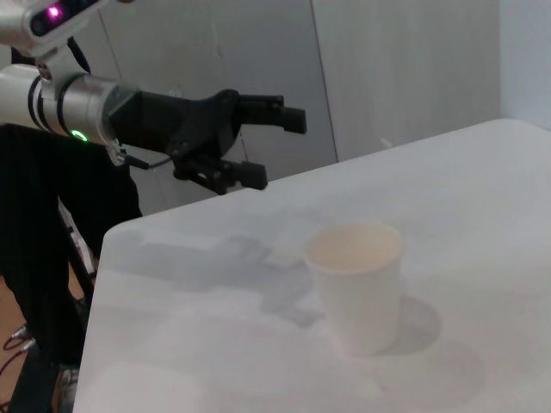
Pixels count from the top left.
est. distance point (349,78) to the cup near (355,280):
156.7 centimetres
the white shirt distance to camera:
White shirt not visible
point (185,328) depth value:
47.3 centimetres
